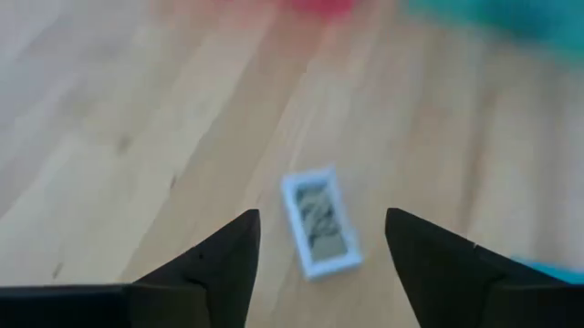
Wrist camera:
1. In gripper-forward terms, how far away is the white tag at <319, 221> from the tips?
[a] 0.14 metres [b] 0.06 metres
[b]
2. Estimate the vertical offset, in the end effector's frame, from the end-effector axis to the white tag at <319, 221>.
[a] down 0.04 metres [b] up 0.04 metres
[a]
